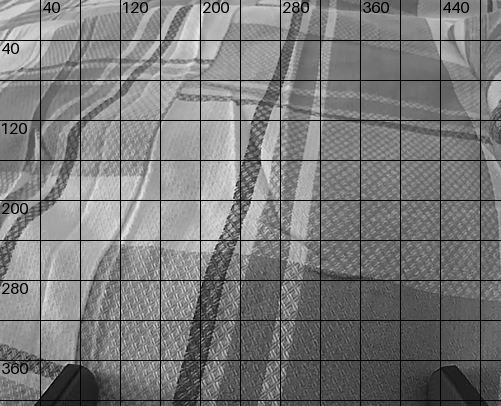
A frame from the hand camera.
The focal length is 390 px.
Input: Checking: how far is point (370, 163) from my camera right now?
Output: 13.9 cm
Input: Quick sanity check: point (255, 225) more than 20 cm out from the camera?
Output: no
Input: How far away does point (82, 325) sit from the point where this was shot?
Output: 9.7 cm
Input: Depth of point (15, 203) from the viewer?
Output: 13.5 cm
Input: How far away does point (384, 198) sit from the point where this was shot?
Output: 12.7 cm
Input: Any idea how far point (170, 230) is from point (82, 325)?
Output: 4.0 cm
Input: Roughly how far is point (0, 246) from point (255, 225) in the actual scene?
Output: 9.1 cm
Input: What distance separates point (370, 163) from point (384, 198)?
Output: 1.8 cm
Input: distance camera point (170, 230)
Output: 12.0 cm
